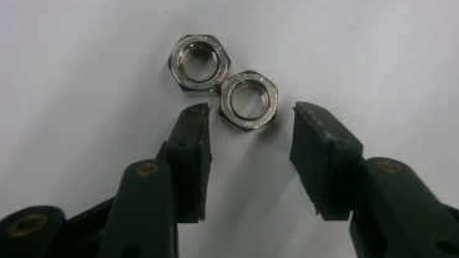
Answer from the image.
Find the true width of the steel nut at x=248, y=80. Answer in a sentence.
Answer:
That'd be about 2.0 centimeters.
What depth does the camera see the steel nut at x=248, y=80 at? Answer in a sentence.
Answer:
It's roughly 9.8 centimeters from the lens.
